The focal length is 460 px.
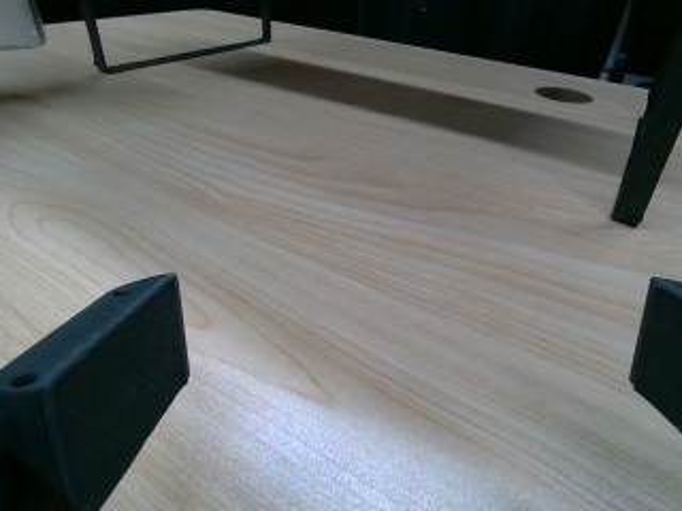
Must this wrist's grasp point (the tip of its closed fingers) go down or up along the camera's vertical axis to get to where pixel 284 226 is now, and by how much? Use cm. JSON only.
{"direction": "up", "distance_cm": 2.3}

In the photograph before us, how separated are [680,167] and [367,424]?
350 millimetres

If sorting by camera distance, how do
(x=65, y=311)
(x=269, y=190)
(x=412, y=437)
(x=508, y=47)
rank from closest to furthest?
(x=412, y=437) < (x=65, y=311) < (x=269, y=190) < (x=508, y=47)

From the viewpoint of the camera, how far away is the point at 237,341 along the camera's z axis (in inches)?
7.52

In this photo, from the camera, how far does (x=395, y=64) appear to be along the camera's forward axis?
1.932 ft

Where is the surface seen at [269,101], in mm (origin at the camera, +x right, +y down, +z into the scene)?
(-68, -149, 450)

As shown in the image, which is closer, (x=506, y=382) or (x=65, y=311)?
(x=506, y=382)

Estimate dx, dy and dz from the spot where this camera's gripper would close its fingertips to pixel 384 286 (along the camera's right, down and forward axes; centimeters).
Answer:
(0.6, 0.8, 11.0)

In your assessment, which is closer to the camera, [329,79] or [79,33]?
[329,79]

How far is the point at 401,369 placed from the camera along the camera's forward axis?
0.590 ft

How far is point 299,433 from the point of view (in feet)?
0.51

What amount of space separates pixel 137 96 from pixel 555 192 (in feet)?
1.25

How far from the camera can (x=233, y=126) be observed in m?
0.39

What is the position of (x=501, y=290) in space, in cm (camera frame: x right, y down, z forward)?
(7.8, 1.7, 22.1)

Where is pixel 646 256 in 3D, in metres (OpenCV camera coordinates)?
(0.171, 0.001, 0.248)

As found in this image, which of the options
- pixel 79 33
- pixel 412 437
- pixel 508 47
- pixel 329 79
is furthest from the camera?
pixel 508 47

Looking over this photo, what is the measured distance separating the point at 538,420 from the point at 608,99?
0.48 metres

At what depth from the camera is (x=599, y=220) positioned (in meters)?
0.28

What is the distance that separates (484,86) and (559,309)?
0.39 m

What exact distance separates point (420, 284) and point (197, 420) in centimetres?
11.6

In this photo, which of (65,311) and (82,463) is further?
(65,311)

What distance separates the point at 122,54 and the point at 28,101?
181 mm

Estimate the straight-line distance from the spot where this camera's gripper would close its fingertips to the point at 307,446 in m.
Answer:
0.07

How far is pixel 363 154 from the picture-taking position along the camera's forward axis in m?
0.35

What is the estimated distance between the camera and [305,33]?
29.12 inches

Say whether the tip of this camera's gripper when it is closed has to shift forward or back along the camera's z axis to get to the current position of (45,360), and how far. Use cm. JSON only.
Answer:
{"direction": "back", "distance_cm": 4.9}

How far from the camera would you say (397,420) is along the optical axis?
161mm
